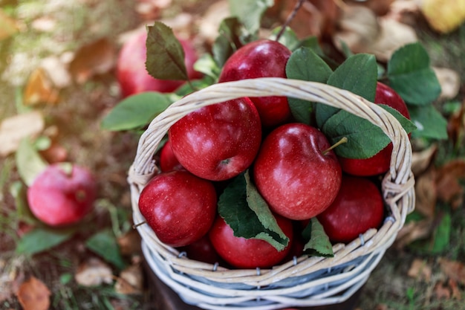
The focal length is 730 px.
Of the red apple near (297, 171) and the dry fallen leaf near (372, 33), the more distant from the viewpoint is the dry fallen leaf.
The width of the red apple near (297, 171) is 7.7 centimetres.
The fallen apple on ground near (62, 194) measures 7.3 centimetres across.
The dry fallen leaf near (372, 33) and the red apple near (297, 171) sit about 35.7 centimetres from each other.
